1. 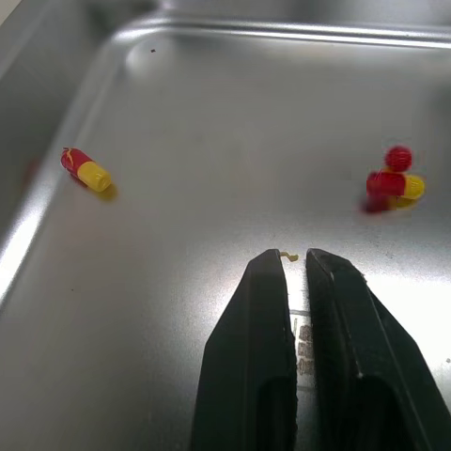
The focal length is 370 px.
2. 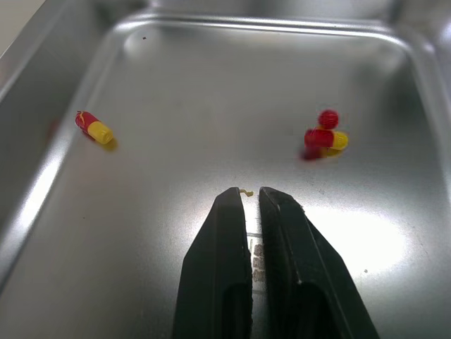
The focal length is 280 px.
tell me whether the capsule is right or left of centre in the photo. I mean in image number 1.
left
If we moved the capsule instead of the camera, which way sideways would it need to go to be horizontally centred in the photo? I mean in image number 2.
right
